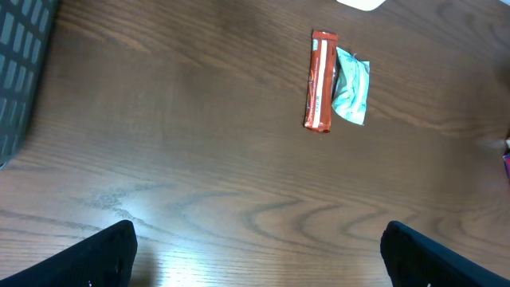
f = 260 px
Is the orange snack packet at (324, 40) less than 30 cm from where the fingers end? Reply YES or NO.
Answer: NO
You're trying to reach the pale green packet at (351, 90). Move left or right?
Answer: right
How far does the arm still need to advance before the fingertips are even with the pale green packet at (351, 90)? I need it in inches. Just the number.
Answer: 14.9
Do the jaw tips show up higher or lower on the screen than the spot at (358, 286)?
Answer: higher
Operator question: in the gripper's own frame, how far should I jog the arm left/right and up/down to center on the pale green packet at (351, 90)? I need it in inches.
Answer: 6.5 right, 1.7 down
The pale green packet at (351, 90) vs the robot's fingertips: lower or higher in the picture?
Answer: higher
